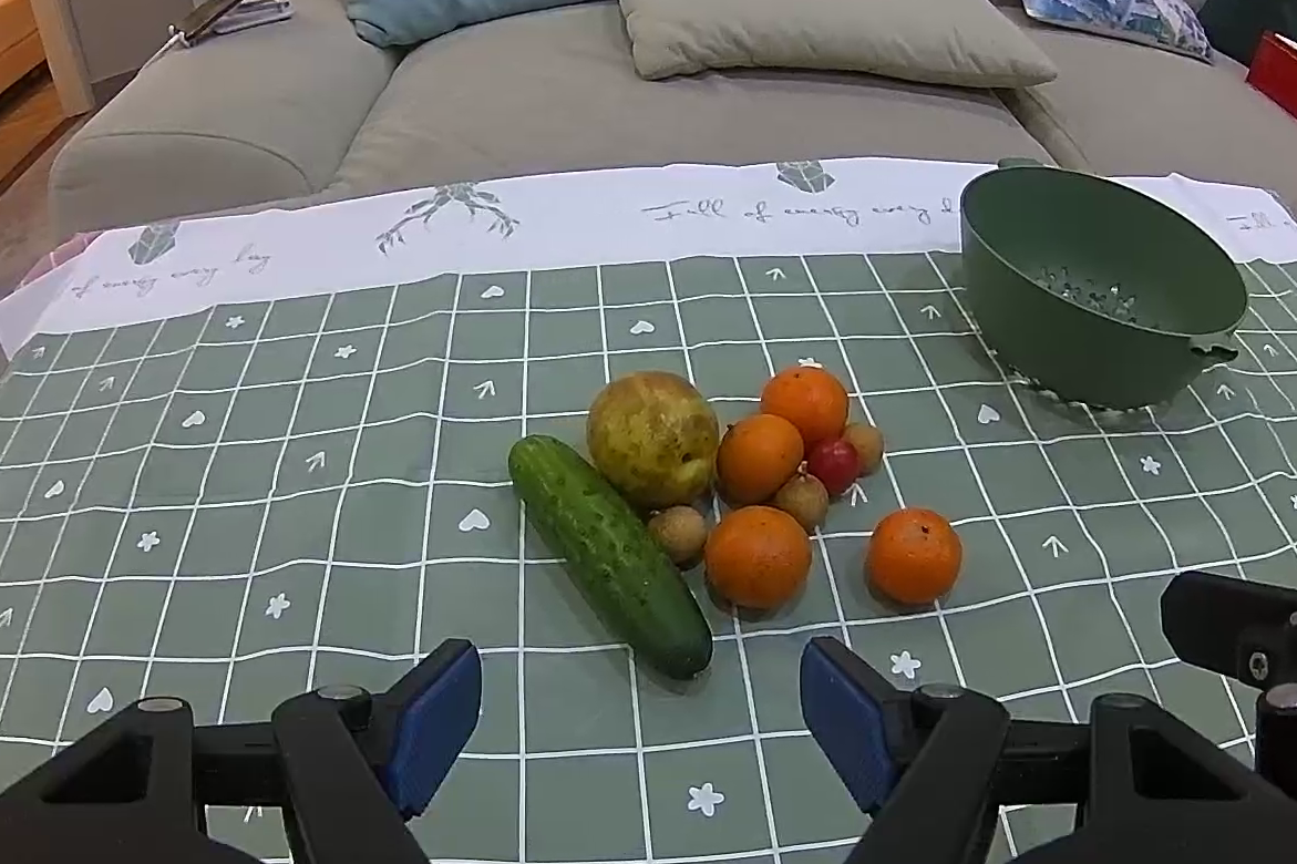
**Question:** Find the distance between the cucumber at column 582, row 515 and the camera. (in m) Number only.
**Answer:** 0.361

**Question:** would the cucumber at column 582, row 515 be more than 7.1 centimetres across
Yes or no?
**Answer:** No

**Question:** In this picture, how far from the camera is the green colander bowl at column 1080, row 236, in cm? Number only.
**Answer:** 51.5

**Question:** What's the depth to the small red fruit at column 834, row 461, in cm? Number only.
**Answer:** 39.5

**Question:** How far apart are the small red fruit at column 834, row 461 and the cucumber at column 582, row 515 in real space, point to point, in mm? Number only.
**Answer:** 127

